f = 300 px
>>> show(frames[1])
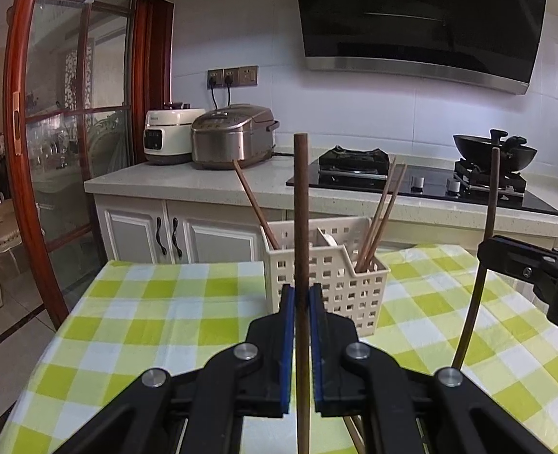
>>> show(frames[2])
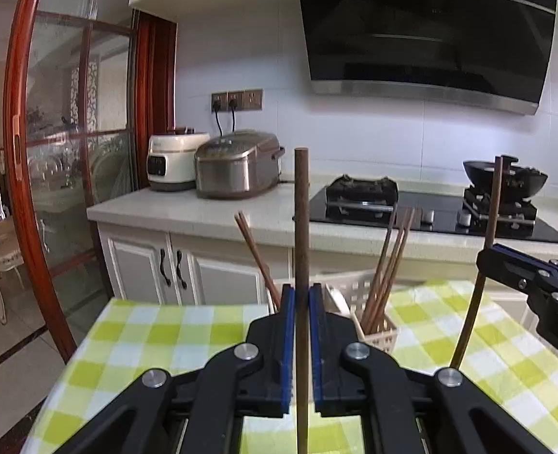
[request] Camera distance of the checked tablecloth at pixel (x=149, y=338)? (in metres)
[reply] 0.457 m
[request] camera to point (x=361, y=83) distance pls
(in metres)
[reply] 0.964 m
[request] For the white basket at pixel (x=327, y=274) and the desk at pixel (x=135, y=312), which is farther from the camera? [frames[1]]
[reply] the desk
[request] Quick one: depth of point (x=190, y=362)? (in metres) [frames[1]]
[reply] 0.340 m
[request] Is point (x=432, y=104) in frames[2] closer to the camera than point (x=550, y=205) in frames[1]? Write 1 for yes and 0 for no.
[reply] 0
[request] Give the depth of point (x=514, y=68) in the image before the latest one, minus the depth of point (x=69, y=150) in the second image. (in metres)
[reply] -0.238 m
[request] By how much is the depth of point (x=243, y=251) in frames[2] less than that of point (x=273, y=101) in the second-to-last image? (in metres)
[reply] 0.443 m
